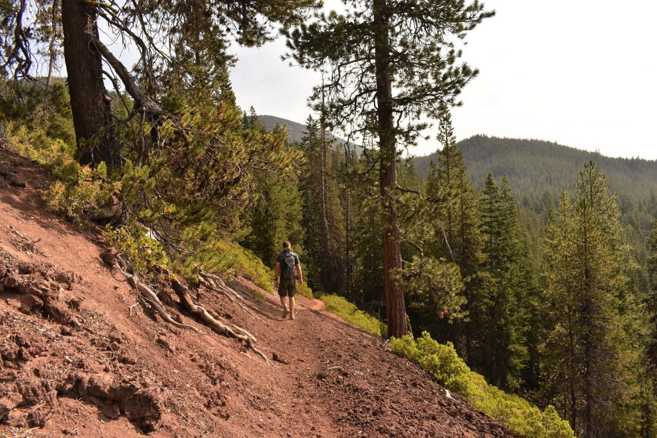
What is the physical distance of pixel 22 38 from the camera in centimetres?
678

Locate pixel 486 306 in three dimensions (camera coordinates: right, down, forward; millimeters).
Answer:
(9790, 5463, 23797)

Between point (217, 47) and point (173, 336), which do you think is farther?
point (217, 47)

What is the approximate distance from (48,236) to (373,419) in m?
4.14

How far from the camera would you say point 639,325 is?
2355 cm

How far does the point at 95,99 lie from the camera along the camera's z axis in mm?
5902

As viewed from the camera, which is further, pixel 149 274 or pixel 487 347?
pixel 487 347

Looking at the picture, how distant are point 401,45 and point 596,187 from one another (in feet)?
92.2

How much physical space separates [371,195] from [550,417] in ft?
17.0

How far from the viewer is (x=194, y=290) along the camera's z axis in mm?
6004

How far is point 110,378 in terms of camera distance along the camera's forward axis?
2711 millimetres

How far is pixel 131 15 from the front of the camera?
6.54m

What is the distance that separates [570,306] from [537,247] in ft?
142

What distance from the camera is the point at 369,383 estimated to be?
18.3 ft

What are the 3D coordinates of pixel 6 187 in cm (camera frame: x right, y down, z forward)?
(-377, -37, 449)

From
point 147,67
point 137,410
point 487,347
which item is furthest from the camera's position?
point 487,347

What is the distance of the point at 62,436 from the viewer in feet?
6.95

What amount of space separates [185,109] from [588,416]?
77.2 feet

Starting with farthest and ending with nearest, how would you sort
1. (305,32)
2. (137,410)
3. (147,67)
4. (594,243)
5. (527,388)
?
1. (527,388)
2. (594,243)
3. (305,32)
4. (147,67)
5. (137,410)

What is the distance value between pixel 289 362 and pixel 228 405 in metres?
2.27

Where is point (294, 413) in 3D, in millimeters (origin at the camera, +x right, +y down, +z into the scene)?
(-395, 2243, 4402)

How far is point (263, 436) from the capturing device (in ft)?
11.7

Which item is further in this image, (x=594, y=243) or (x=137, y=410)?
(x=594, y=243)
